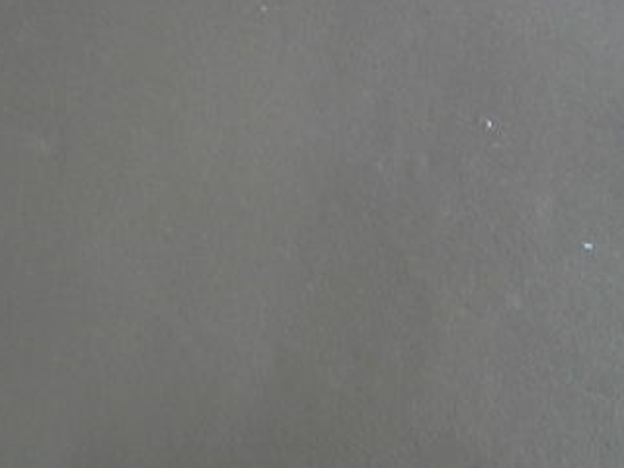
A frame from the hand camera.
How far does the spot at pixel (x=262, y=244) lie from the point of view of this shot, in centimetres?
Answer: 17.4
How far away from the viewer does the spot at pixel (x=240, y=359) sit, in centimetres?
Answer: 17.2
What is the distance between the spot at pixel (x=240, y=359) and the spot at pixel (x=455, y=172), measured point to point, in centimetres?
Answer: 5.4
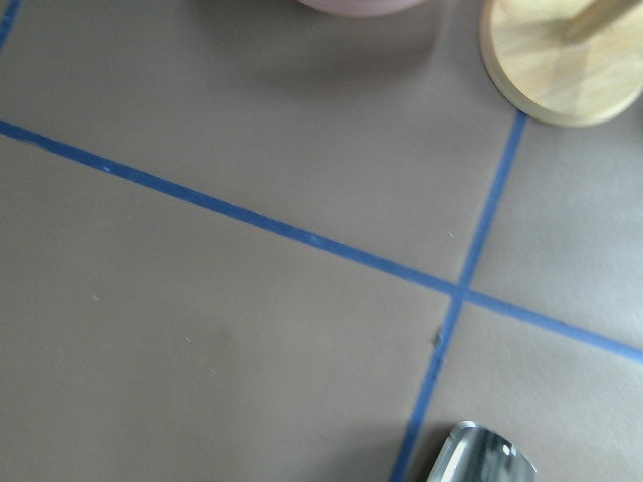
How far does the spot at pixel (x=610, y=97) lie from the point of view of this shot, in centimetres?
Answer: 37.2
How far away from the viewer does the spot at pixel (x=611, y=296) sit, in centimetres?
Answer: 37.3
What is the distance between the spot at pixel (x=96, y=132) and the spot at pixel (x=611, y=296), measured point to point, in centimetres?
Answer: 42.1
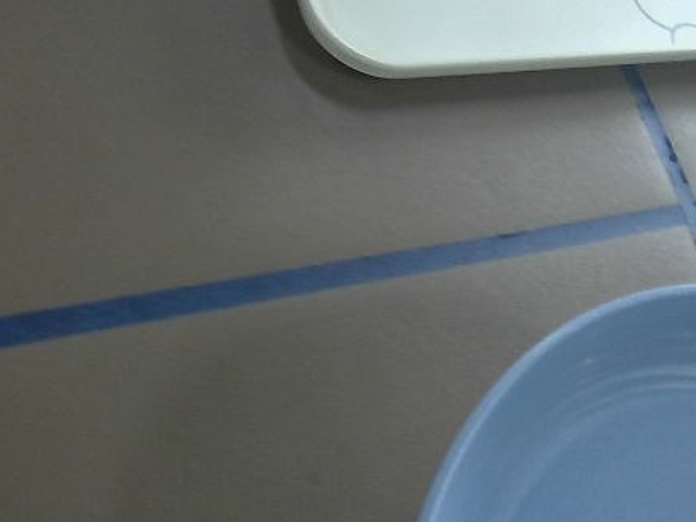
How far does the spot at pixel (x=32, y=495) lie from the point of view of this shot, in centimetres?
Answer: 20.8
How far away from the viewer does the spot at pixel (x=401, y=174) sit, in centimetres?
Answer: 29.3
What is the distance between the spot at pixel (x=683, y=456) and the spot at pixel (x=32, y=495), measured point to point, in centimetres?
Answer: 18.5
